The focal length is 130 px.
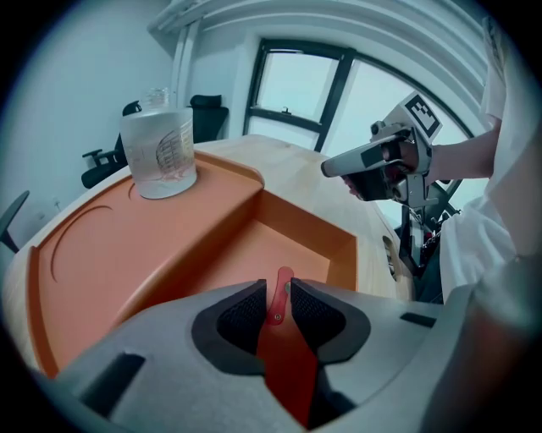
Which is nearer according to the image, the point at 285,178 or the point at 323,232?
the point at 323,232

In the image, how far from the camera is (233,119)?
1.13 metres

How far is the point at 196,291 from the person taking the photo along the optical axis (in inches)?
3.97

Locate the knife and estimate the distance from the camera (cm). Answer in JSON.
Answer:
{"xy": [279, 305], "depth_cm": 11.3}

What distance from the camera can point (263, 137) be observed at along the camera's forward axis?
0.75 m

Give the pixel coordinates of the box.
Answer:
(152, 253)

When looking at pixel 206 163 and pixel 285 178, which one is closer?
pixel 206 163

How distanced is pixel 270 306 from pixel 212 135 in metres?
1.40

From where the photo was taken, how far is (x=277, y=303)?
0.373 ft

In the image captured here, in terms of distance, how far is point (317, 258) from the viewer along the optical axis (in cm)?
16.2

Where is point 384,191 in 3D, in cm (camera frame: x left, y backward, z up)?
(-17.4, -16.7, 4.1)

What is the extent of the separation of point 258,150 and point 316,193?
31.9cm

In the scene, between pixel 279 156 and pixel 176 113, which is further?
pixel 279 156

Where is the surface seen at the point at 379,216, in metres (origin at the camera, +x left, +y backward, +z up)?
(-0.312, -0.321, 0.000)

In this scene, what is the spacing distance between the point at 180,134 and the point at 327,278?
0.21 meters

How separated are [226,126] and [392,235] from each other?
1.57 meters

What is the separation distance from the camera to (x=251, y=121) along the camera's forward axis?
52.16 inches

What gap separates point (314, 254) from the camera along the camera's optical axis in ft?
0.54

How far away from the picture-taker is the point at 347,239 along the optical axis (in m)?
0.14
